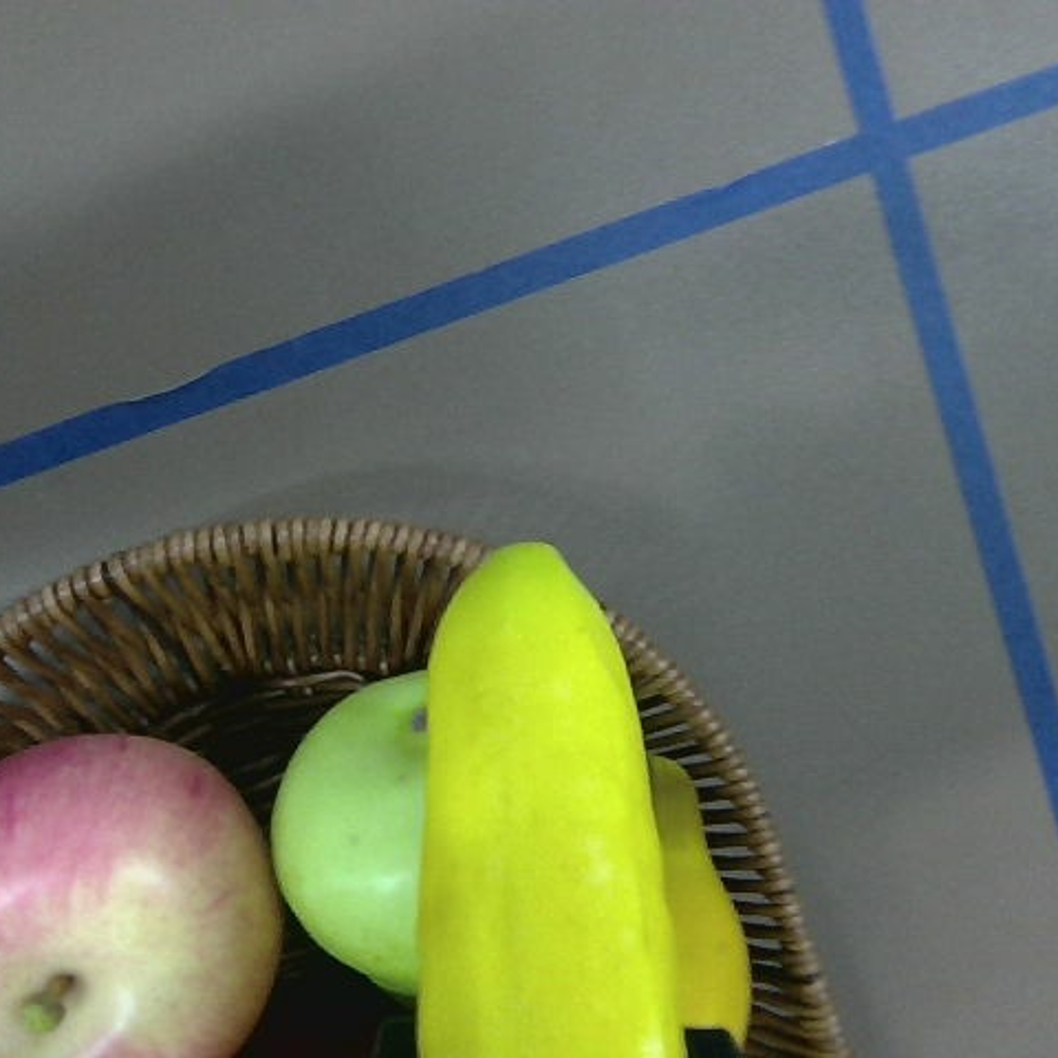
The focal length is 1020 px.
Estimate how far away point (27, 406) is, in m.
0.256
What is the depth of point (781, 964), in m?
0.244
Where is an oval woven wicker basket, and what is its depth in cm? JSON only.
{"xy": [212, 640], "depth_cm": 24.3}
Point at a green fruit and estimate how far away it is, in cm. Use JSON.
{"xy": [349, 810], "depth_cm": 20.5}
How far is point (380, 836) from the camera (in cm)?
20.1
